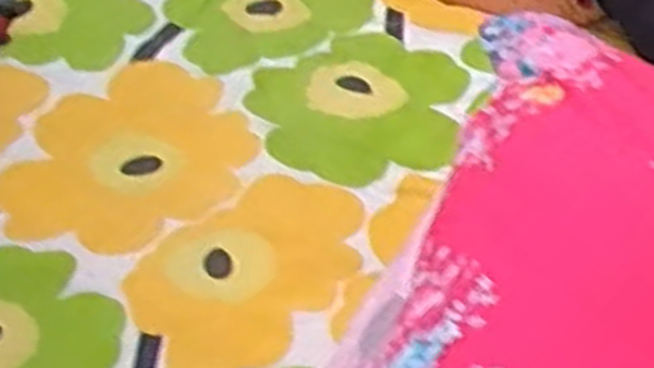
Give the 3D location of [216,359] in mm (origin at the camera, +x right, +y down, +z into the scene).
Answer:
(-113, 180, 1088)

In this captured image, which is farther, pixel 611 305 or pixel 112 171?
pixel 112 171

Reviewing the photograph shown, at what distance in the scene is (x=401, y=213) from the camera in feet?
3.841

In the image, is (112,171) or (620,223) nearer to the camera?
(620,223)

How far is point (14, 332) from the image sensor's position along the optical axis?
1103 mm

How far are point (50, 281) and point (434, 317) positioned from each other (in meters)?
0.512

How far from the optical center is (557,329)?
2.422ft

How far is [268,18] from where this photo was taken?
56.69 inches

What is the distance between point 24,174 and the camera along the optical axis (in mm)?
1247

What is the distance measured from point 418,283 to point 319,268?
300 millimetres

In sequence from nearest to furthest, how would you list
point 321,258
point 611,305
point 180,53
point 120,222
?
point 611,305 → point 321,258 → point 120,222 → point 180,53

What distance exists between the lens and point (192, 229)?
1.184 m

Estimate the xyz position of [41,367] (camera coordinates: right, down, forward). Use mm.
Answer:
(-289, 186, 1071)

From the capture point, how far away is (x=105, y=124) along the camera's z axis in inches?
50.52

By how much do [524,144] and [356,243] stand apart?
12.34 inches

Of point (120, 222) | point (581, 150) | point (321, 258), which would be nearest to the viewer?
point (581, 150)

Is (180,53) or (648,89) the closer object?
(648,89)

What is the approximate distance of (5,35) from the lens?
1.442m

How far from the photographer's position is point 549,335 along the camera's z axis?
0.737 metres

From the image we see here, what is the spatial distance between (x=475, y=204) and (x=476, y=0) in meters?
0.644

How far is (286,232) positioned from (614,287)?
48.9cm

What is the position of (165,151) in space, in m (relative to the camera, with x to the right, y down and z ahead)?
(-0.195, -0.039, 1.278)

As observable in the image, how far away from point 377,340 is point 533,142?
20.3 cm
